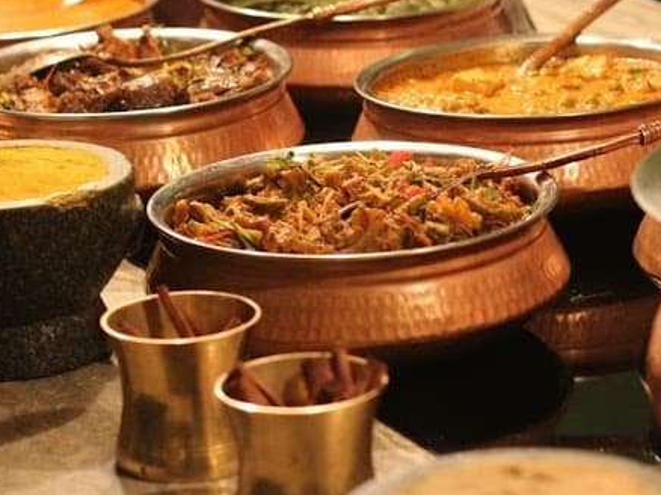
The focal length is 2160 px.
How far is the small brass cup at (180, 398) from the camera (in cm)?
197.8
